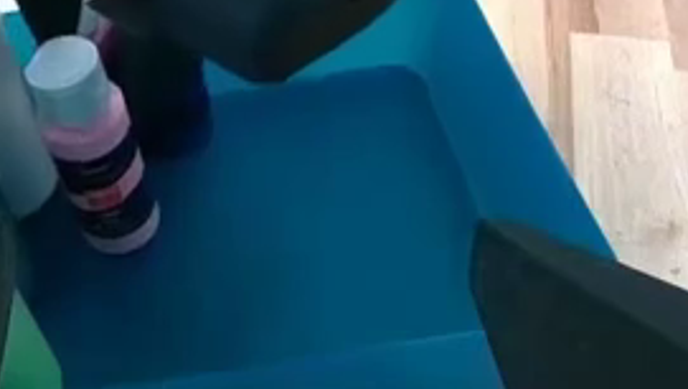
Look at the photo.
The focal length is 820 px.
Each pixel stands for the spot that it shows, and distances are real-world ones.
How far do you reckon the spot at pixel (346, 225) is from the spot at pixel (463, 47)?
Best guess: 0.088 m.

How far do you reckon the spot at pixel (46, 377) is from the spot at pixel (628, 235)?
Best guess: 0.231 m.

How far do you reckon the spot at pixel (237, 11) is from the spot at pixel (336, 138)?
Best guess: 0.204 m.

The spot at pixel (46, 377) — depth?
Estimated at 0.289 m.

What's the range from the camera to the spot at pixel (346, 225)?
Approximately 0.356 m.

What distance separates the spot at pixel (476, 263) from the camera?
0.115 m.

The spot at pixel (463, 47) vs the spot at pixel (237, 11): is the first one farther from the camera? Yes or no?
yes

From this vantage point, how far off is the spot at pixel (628, 235)?
Looks like 0.356 m.

